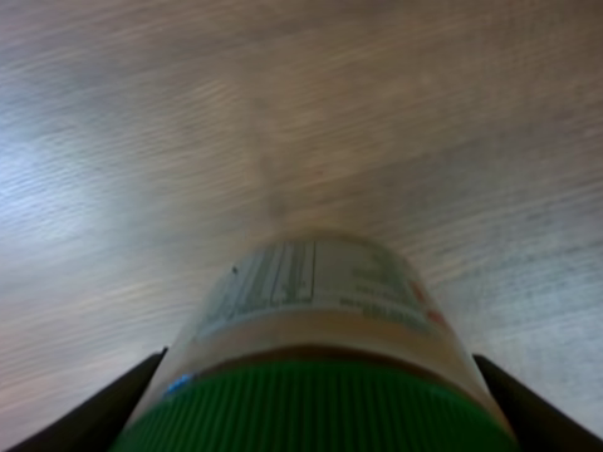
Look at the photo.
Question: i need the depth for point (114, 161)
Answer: 5.9 inches.

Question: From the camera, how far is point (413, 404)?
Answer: 2.2 inches.

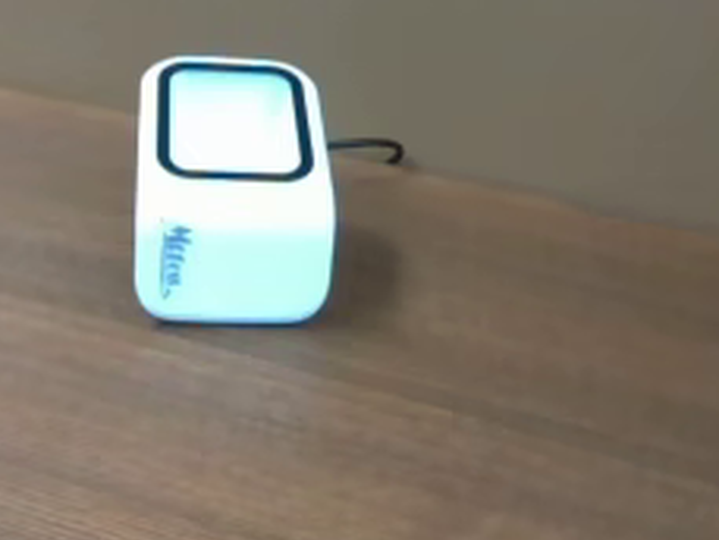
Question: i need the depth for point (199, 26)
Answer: 25.1 inches.

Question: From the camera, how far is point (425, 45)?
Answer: 24.0 inches.

